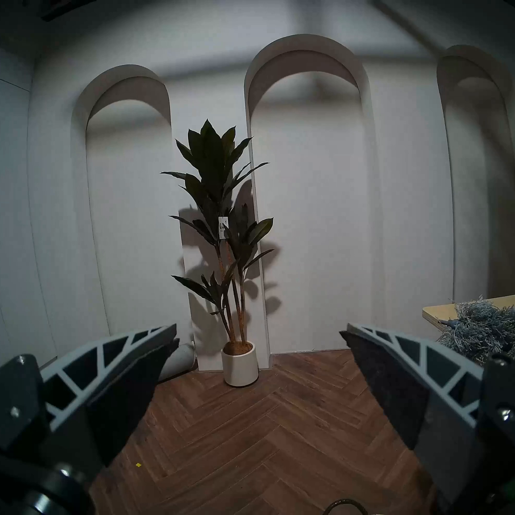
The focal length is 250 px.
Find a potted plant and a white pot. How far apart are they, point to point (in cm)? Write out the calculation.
Potted plant: pixel (228, 229), depth ~ 143.7 cm
White pot: pixel (239, 369), depth ~ 148.4 cm
Gap in the image plane ~ 83.3 cm
Depth gap = 148.4 - 143.7 = 4.7 cm
Straight-line distance = sqrt(gap in the image plane**2 + depth gap**2) = sqrt(83.3**2 + 4.7**2) = 83.4 cm
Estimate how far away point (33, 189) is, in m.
1.614
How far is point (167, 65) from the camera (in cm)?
148.8
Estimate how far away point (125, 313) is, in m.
1.896
